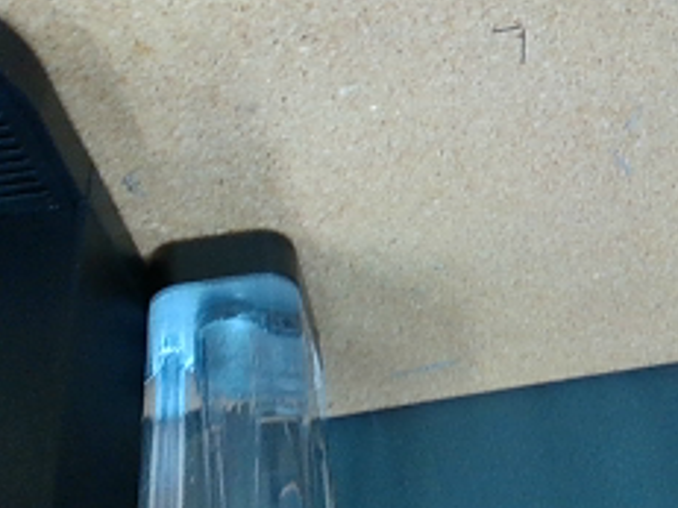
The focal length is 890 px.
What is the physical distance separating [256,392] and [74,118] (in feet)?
0.50

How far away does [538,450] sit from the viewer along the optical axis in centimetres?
59.7

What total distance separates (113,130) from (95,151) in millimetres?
16

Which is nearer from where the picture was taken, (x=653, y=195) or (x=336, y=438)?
(x=653, y=195)

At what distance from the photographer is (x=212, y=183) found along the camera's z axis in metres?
0.44

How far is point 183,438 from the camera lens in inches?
16.72

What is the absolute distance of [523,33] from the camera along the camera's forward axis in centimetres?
38.6

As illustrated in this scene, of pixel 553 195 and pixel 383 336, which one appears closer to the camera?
pixel 553 195

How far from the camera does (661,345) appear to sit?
0.59 meters

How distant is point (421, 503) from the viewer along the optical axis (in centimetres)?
58.9

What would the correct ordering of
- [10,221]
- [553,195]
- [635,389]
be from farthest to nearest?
[635,389], [553,195], [10,221]

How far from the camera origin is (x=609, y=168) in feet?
1.49

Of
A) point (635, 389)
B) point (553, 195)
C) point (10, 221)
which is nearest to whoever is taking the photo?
point (10, 221)

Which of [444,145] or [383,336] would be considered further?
[383,336]

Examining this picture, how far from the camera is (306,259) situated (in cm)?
49.1

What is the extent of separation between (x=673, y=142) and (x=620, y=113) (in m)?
0.04

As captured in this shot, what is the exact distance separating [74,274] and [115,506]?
0.10 meters

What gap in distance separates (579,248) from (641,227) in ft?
0.12

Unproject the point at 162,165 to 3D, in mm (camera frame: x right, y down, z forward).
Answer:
(-82, -41, 428)

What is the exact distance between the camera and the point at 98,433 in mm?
369

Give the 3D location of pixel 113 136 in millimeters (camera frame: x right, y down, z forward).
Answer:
(-101, -53, 411)

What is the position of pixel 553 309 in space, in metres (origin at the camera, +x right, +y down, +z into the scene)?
(0.133, 0.035, 0.550)

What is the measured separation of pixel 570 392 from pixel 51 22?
41.8cm
